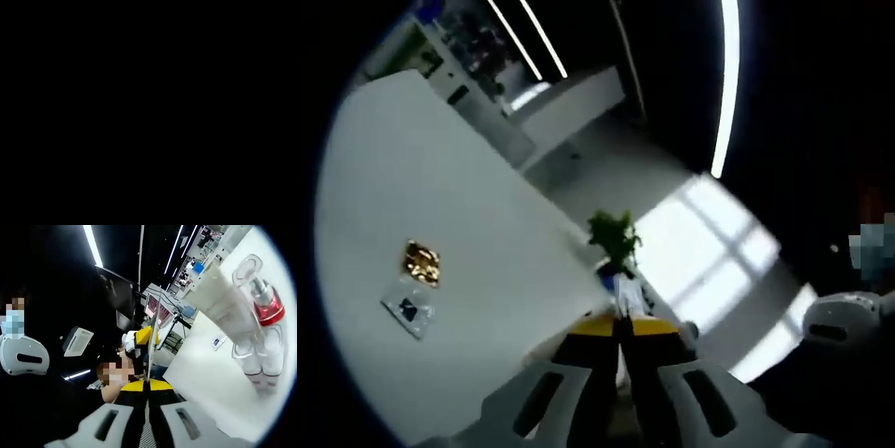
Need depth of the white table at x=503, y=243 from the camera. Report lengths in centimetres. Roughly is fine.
43 centimetres
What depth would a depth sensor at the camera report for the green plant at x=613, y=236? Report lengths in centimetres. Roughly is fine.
113 centimetres
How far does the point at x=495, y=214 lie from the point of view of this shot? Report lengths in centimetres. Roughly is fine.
48 centimetres
